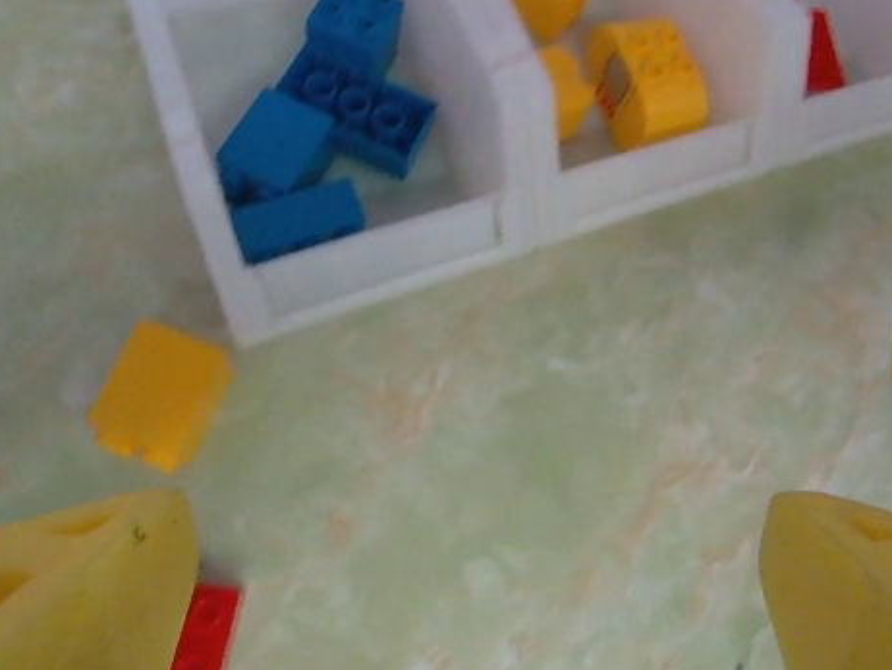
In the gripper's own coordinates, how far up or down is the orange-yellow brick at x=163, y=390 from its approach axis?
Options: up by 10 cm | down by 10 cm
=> down by 10 cm
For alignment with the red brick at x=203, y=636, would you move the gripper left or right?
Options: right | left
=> left
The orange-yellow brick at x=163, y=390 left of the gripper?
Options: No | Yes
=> Yes
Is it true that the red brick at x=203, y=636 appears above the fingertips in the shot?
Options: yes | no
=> no
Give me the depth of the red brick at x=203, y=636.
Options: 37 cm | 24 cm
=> 24 cm
